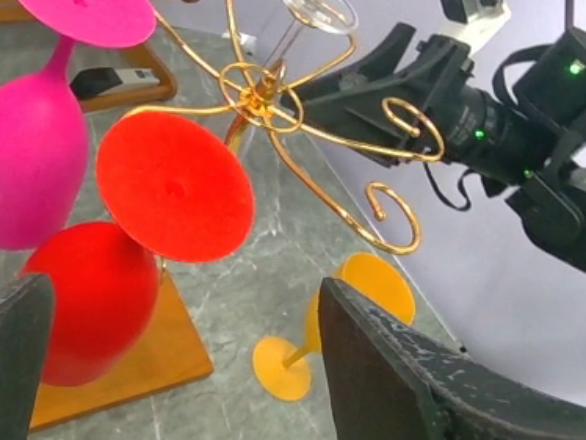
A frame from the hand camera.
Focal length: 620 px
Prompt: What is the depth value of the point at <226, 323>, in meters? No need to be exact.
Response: The depth is 0.66 m.

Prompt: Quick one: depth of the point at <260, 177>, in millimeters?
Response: 860 mm or so.

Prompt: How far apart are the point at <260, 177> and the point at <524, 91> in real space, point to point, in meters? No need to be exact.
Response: I get 0.43 m.

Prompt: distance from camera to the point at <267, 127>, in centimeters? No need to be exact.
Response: Approximately 36 cm.

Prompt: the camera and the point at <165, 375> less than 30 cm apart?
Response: no

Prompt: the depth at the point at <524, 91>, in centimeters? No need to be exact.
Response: The depth is 49 cm.

